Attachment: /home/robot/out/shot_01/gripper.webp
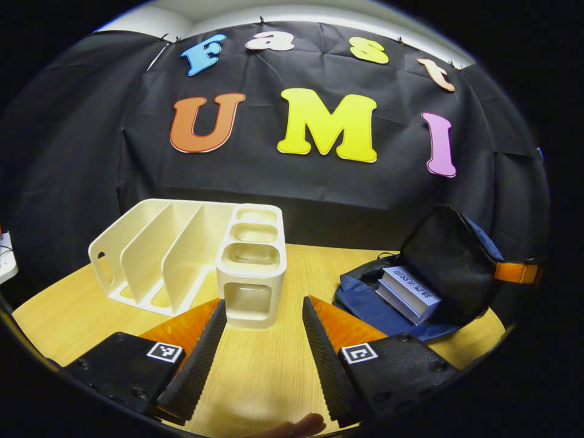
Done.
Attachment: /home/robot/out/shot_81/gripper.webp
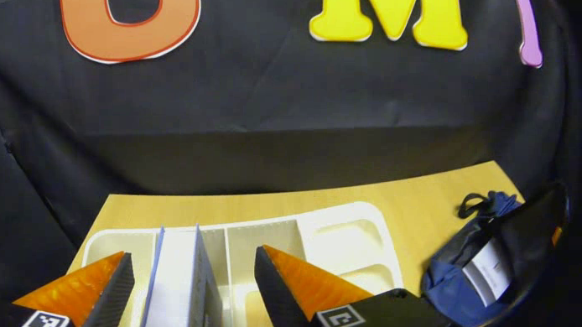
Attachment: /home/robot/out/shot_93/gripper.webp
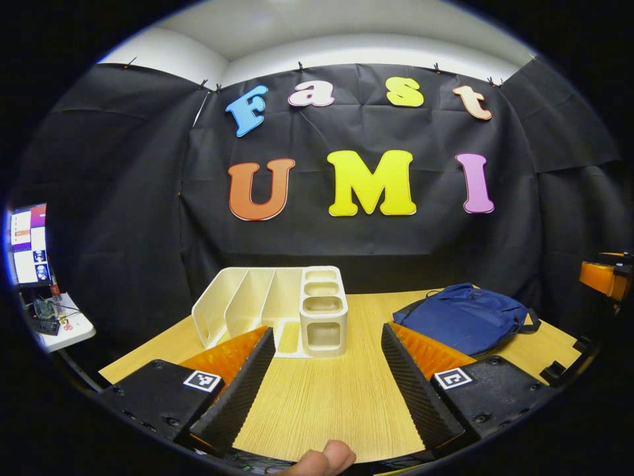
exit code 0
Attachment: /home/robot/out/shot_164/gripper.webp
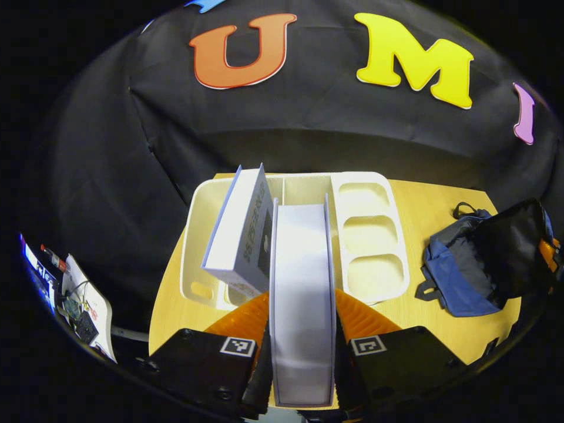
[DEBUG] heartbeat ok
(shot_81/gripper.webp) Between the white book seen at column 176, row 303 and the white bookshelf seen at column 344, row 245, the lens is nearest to the white book.
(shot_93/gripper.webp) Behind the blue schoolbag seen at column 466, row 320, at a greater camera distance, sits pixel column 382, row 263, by forty centimetres.
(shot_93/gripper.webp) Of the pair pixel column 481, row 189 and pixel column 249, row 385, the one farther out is pixel column 481, row 189.
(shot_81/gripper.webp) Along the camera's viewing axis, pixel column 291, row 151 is fifty-two centimetres out.
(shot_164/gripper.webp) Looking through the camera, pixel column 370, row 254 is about twenty-four centimetres away.
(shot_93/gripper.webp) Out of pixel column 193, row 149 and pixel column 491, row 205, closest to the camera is pixel column 491, row 205.
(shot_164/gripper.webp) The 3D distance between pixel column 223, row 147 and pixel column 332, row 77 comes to forty centimetres.
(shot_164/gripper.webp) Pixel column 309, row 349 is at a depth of seven centimetres.
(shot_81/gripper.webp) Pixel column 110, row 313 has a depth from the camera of eight centimetres.
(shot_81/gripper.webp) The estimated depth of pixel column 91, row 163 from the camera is forty-eight centimetres.
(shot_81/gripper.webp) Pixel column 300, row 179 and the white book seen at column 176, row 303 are forty-five centimetres apart.
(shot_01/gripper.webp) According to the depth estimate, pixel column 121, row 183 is sixty centimetres from the camera.
